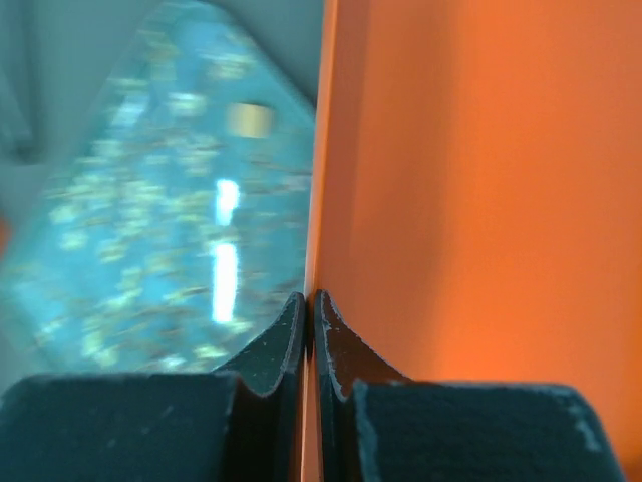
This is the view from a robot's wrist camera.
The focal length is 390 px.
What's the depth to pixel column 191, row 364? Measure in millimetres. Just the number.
413
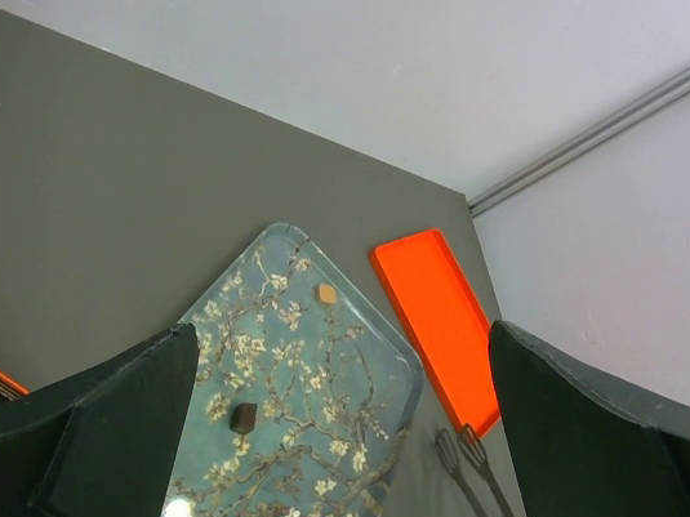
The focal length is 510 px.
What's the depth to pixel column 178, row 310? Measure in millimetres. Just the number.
515
